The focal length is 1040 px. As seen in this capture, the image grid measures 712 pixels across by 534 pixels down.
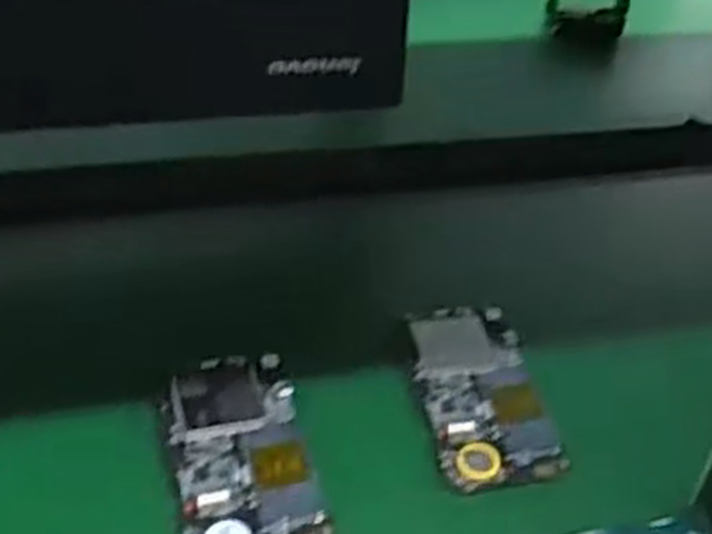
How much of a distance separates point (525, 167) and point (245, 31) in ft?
1.182

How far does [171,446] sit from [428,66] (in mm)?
498

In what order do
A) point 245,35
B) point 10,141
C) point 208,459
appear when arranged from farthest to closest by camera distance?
point 10,141 → point 245,35 → point 208,459

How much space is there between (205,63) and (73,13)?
0.257 ft

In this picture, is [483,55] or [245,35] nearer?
[245,35]

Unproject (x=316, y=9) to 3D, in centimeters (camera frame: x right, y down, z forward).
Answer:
(-2.3, -15.5, 62.2)

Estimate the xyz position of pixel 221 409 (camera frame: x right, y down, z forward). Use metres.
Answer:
(-0.066, 0.070, 0.527)

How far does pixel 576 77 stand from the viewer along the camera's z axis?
3.026 ft

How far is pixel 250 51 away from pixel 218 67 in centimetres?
2.1

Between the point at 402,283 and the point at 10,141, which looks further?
the point at 402,283

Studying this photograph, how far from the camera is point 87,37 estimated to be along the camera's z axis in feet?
1.947

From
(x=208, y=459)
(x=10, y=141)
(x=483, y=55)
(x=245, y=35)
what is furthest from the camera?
(x=483, y=55)

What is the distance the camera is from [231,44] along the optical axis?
62.1 centimetres

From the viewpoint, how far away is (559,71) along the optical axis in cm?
91.9

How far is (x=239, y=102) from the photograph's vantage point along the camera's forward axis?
0.638 metres

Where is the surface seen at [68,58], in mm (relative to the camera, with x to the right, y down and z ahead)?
(-161, -117, 595)

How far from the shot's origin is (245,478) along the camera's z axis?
0.495m

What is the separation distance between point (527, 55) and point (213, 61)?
378mm

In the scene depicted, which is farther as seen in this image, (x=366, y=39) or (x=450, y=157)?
(x=450, y=157)

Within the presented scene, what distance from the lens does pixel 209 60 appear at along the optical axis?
2.038 feet

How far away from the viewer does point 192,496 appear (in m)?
0.486

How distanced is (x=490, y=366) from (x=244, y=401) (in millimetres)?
134

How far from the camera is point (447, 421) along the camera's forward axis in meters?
0.534
